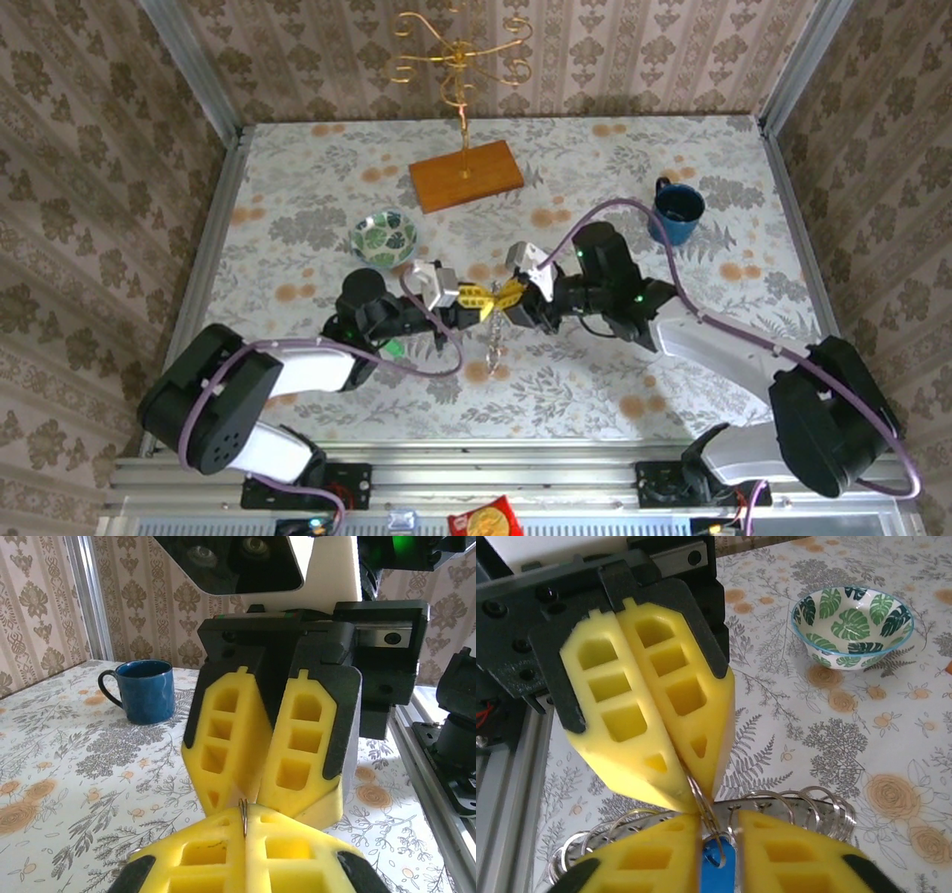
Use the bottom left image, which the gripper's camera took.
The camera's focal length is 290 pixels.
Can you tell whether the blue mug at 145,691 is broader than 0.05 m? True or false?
true

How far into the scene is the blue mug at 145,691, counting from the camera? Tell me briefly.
Depth: 0.439 m.

